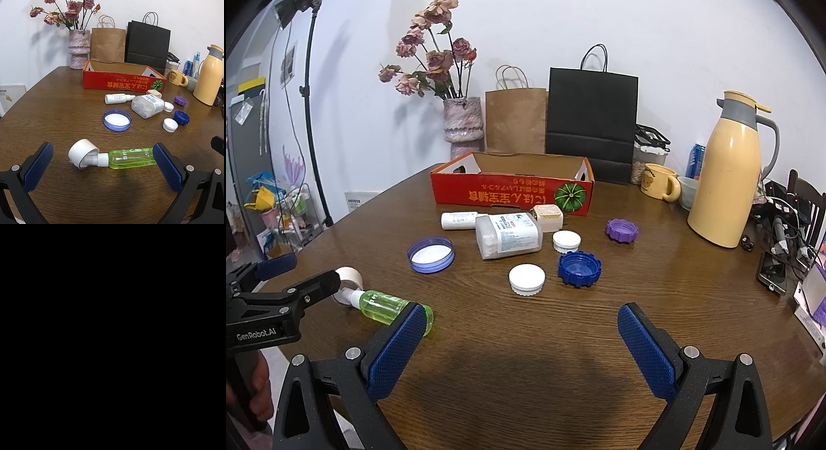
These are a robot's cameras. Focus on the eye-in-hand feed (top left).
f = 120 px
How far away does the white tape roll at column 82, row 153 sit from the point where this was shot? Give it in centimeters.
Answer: 15.4 centimeters
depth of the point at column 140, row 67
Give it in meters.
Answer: 0.605 meters
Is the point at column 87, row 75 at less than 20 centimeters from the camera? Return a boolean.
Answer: False
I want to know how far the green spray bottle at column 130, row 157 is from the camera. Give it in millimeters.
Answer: 171 millimeters
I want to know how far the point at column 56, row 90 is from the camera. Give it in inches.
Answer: 15.3 inches
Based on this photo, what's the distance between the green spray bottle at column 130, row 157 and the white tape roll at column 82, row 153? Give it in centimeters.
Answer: 7.2 centimeters
